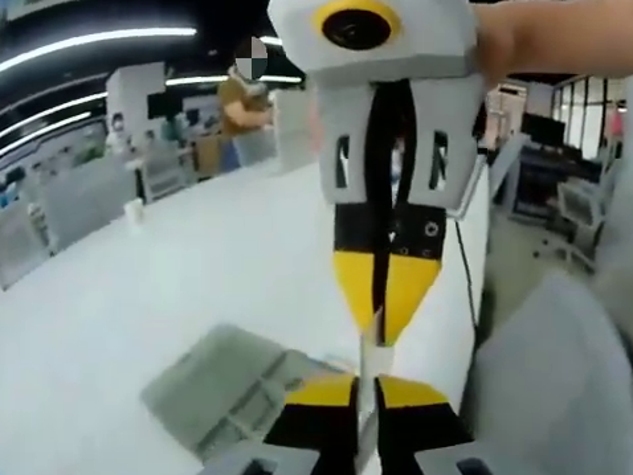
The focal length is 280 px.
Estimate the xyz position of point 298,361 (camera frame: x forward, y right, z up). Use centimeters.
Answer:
(28.1, -2.2, -13.2)

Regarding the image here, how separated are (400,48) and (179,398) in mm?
358

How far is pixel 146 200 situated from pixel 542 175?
4243 millimetres

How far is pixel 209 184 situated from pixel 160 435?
43.71 inches

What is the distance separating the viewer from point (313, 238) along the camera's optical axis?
630mm

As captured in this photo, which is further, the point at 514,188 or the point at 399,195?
the point at 514,188

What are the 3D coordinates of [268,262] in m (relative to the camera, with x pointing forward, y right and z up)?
(0.549, -0.096, -0.048)

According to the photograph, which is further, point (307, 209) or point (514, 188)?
point (514, 188)

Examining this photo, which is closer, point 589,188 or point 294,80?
point 589,188

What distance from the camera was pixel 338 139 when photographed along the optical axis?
129 mm

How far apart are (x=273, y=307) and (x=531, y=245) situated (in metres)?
2.723

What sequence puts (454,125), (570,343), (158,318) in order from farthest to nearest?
(158,318) > (570,343) > (454,125)

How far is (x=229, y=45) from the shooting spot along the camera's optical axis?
12.965 feet

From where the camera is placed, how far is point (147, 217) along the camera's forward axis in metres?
0.872

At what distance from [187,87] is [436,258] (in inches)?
209.14

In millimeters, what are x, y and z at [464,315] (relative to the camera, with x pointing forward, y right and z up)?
(371, 220, -117)

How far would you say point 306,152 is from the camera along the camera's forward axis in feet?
4.368

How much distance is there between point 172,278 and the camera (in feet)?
1.692

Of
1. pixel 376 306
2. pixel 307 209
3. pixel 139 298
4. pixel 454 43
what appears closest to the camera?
pixel 454 43

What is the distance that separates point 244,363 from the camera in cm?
30.9

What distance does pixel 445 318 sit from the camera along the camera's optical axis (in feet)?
1.216

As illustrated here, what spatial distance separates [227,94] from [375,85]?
1612 mm

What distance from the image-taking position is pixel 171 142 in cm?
267.2
